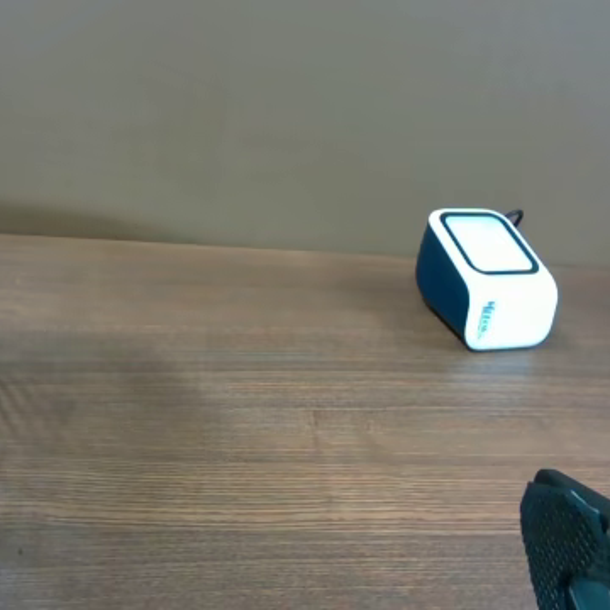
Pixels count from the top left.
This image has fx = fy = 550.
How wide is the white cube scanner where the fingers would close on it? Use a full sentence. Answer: The white cube scanner is approximately 11.8 cm in width.
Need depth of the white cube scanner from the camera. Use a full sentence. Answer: The range from the camera to the white cube scanner is 46.1 cm.
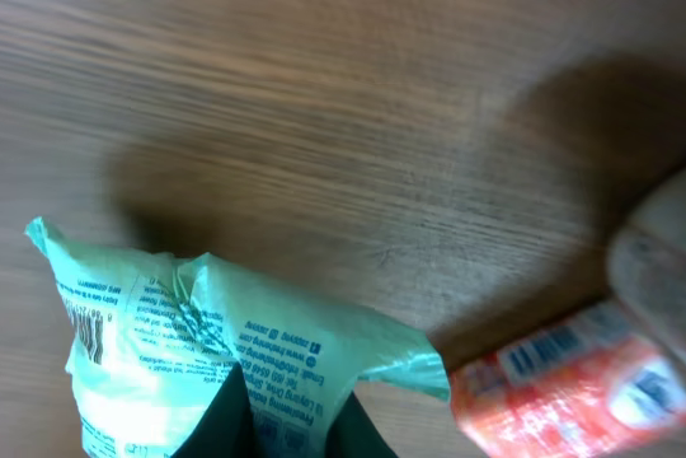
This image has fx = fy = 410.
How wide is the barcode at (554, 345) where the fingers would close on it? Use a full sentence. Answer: The barcode at (554, 345) is approximately 1.3 cm in width.
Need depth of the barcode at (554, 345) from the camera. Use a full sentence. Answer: The range from the camera to the barcode at (554, 345) is 15.4 cm.
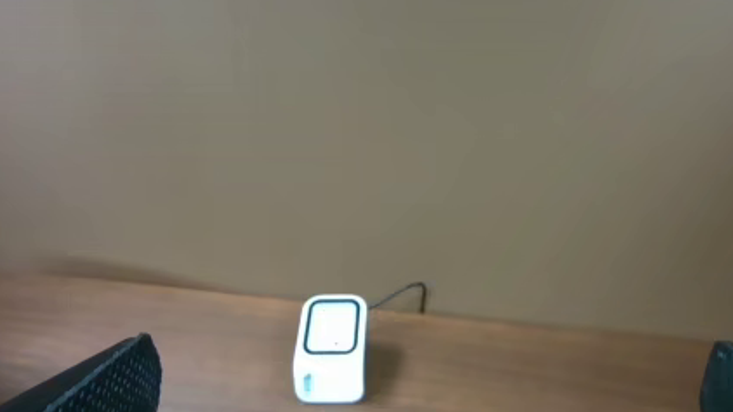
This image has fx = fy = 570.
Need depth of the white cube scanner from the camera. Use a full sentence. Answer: The range from the camera to the white cube scanner is 72.6 cm.
